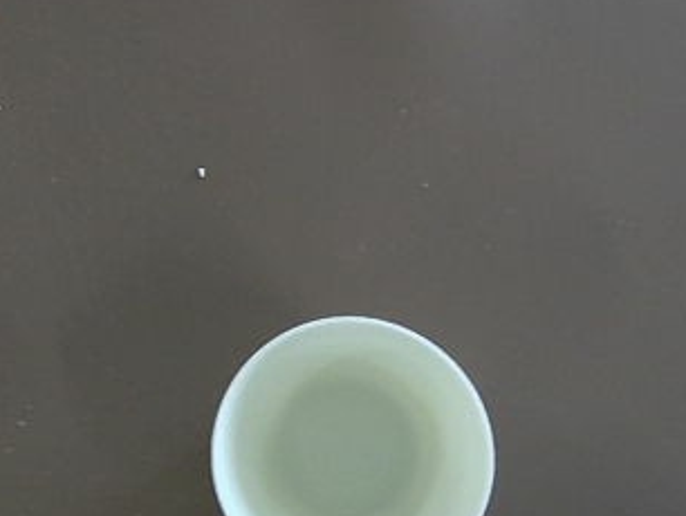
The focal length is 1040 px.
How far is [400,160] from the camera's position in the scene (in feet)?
1.257

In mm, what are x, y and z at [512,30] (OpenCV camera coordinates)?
(64, -86, 393)

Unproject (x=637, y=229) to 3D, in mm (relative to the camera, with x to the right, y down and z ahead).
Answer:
(108, -10, 381)

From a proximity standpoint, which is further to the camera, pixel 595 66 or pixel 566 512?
pixel 595 66

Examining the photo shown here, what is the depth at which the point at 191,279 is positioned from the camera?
0.373 m

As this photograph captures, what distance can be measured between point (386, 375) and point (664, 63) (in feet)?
0.534

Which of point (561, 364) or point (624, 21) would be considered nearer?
point (561, 364)

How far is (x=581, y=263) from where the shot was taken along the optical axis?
1.241 feet

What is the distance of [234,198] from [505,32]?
0.393 feet

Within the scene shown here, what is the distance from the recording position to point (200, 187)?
1.245 ft

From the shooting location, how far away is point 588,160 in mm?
385

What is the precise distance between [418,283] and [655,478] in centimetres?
10.9

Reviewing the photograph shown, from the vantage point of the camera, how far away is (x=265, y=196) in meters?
0.379

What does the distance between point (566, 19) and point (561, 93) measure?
0.096ft

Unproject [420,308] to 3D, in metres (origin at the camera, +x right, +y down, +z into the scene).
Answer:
(0.028, 0.018, 0.374)

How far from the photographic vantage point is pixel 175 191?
379 millimetres

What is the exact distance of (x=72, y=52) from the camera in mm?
387

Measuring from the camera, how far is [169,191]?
0.379 m

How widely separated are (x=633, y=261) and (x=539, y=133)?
0.192ft
